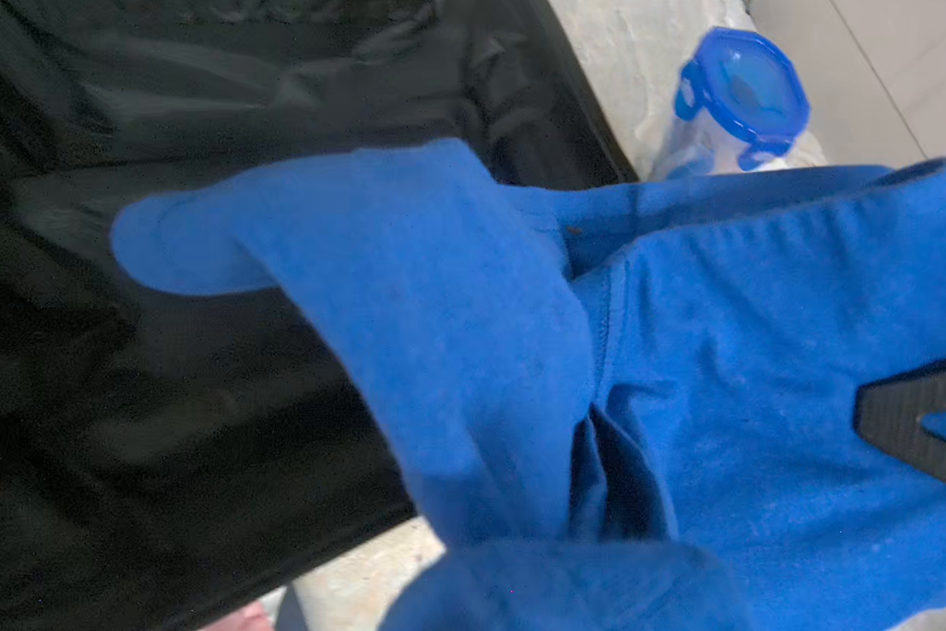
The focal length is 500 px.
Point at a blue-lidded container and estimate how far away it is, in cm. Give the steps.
Location: (740, 102)
Edge pixels: (675, 97), (799, 134)
Span in the image = √((799 − 675)² + (134 − 97)²) = 129 px
Actual span ≈ 8.0 cm
Depth = focal length × actual span ÷ span in the image = 500 × 8.0 ÷ 129 = 31.0 cm
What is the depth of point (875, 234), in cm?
14.3
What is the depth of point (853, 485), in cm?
15.5
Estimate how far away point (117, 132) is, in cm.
31.5
